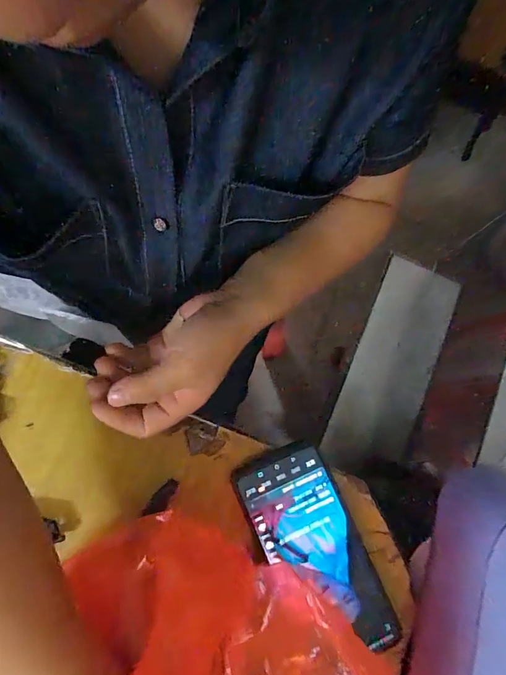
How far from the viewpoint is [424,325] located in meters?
0.64

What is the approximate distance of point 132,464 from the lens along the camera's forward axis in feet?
1.06

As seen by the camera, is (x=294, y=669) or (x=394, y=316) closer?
(x=294, y=669)

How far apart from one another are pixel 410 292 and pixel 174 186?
524 mm

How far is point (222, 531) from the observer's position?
0.30 metres

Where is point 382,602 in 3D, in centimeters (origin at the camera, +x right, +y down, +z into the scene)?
(10.1, 20.7, 29.9)

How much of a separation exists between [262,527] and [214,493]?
0.152 feet

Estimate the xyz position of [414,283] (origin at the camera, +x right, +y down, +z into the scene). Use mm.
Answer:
(276, -93, 654)

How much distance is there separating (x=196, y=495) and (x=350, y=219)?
265mm

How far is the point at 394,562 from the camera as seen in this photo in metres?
0.32

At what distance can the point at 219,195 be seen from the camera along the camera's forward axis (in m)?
0.24

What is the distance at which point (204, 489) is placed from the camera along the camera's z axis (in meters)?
0.32

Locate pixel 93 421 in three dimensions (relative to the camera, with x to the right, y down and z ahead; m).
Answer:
(-0.136, 0.071, 0.326)

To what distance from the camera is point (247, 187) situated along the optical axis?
0.24 metres

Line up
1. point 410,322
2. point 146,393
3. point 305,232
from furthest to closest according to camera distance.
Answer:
point 410,322, point 305,232, point 146,393

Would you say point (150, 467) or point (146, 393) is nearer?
point (146, 393)

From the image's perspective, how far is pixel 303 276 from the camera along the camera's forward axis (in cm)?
31.3

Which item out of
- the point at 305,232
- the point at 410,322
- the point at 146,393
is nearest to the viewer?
the point at 146,393

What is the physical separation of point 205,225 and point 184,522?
229 millimetres

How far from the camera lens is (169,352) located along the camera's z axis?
0.797ft

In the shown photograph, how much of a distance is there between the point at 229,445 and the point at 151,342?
109mm

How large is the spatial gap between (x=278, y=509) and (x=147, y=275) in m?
0.21

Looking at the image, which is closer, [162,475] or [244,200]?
[244,200]
